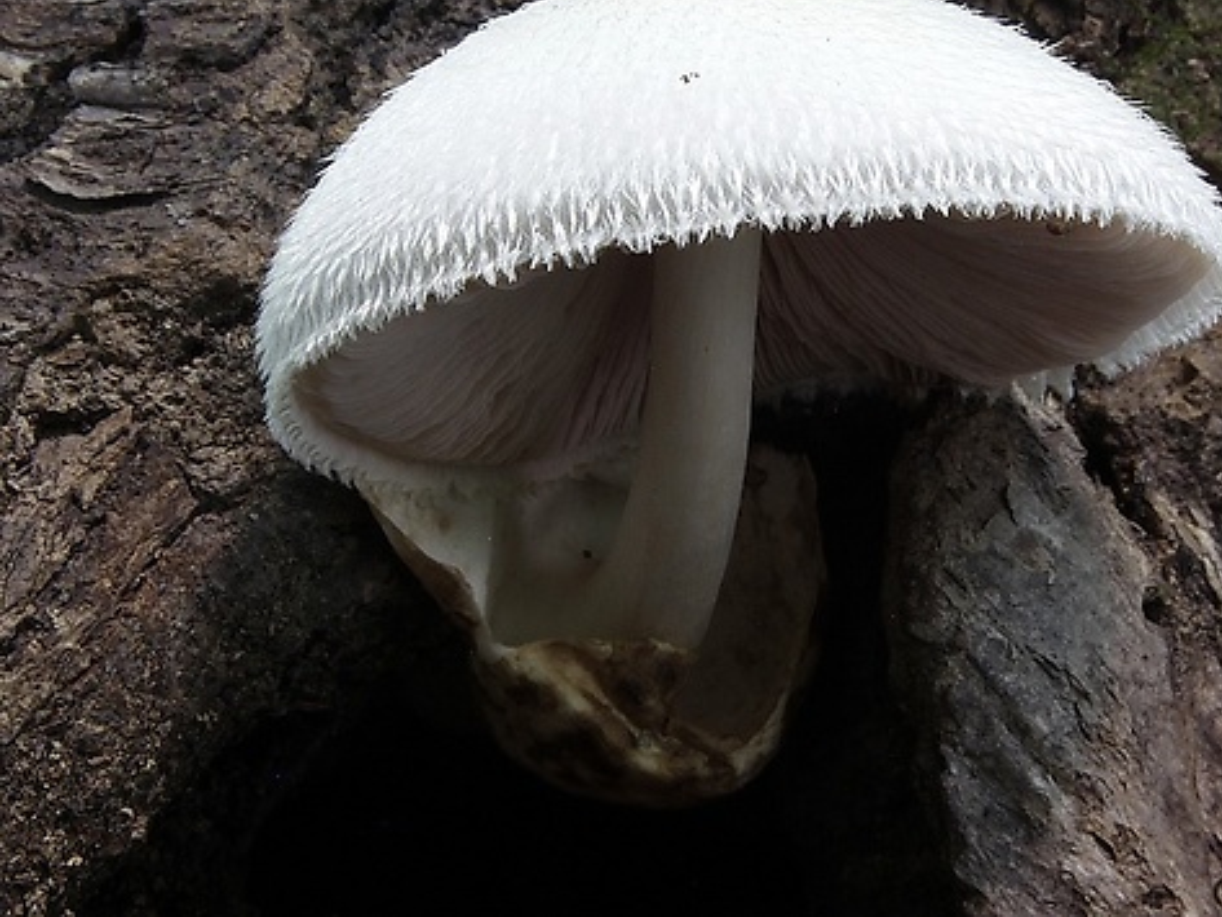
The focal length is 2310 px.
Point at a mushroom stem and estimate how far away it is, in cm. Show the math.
Location: (688, 443)
Edges: (657, 639), (719, 241)
Apparent size = √((719 − 657)² + (639 − 241)²) = 403 px
Real size ≈ 4.9 cm
Depth = focal length × real size / apparent size = 2310 × 4.9 / 403 = 28.1 cm
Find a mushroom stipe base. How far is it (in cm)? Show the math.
Location: (660, 683)
Edges: (499, 740), (820, 590)
Apparent size = √((820 − 499)² + (740 − 590)²) = 354 px
Real size ≈ 4.4 cm
Depth = focal length × real size / apparent size = 2310 × 4.4 / 354 = 28.7 cm
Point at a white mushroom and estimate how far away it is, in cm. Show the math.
Location: (685, 298)
Edges: (383, 515), (1081, 73)
Apparent size = √((1081 − 383)² + (515 − 73)²) = 826 px
Real size ≈ 9.8 cm
Depth = focal length × real size / apparent size = 2310 × 9.8 / 826 = 27.4 cm
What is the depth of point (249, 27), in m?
0.30
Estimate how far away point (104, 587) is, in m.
0.26
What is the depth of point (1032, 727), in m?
0.27
